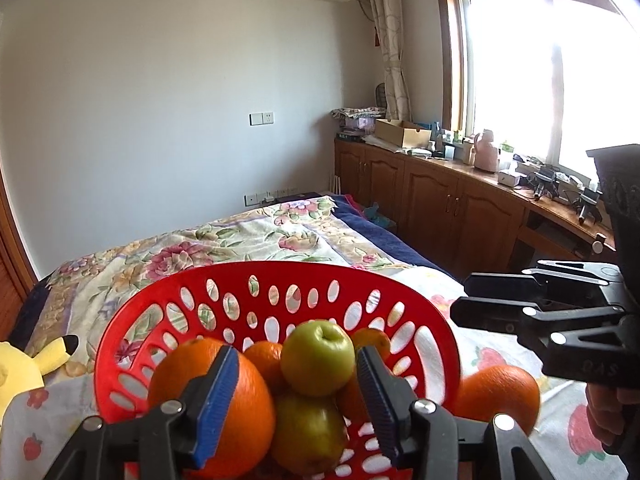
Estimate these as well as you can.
Query: Determine the physical width of the green apple seen at x=317, y=358. Use metres. No need to be exact.
Result: 0.05 metres
Query: how far is it the green apple seen at x=317, y=358 to the red basket seen at x=433, y=315
Use metres. No need to be exact.
Result: 0.09 metres
